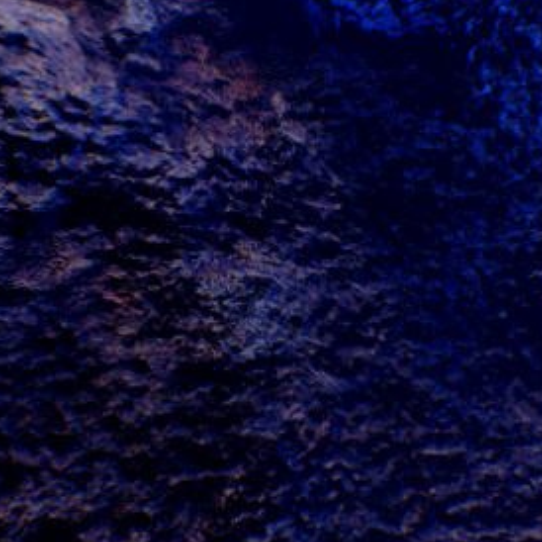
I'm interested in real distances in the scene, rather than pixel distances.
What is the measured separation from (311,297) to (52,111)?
1.14 meters

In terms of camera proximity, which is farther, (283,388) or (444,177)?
(444,177)

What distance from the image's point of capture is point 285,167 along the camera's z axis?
2436mm

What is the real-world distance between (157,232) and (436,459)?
1.43 m

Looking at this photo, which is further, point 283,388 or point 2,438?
point 283,388

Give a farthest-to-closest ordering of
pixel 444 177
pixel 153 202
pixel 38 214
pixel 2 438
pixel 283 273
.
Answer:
pixel 444 177 → pixel 283 273 → pixel 153 202 → pixel 38 214 → pixel 2 438

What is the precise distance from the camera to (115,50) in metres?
2.34

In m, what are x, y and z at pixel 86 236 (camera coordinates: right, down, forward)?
(-0.61, -0.12, 2.04)

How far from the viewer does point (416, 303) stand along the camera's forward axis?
100 inches

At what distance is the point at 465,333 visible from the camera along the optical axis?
263cm

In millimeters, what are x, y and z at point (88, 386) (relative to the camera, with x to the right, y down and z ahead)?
(-581, 361, 1990)

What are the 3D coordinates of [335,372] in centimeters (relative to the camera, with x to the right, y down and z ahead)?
(24, 38, 243)

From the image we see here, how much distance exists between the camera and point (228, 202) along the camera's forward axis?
2.33 meters

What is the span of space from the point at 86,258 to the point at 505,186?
5.57 feet

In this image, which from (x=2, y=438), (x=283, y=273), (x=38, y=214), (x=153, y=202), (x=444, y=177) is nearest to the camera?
(x=2, y=438)

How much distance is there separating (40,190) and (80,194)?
13 cm

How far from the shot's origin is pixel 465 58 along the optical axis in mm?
2479

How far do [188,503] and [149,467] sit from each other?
18cm

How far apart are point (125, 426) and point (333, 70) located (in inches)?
60.4

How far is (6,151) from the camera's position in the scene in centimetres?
193

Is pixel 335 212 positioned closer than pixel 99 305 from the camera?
No

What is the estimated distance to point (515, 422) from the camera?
2.70 m

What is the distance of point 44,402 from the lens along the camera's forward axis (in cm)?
192
